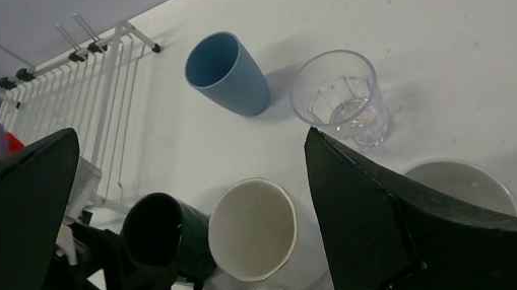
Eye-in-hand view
Compared with the cream mug at column 264, row 235, does the blue tumbler have more room between it and the photo's top edge?
Answer:
No
In a horizontally flipped, selfie-style version of this photo, is the dark teal mug at column 163, row 233 on the left or right?
Answer:
Right
Reading the image from left to right, which do you come to first, the cream mug at column 264, row 235 or the dark teal mug at column 163, row 233?
Answer:
The dark teal mug
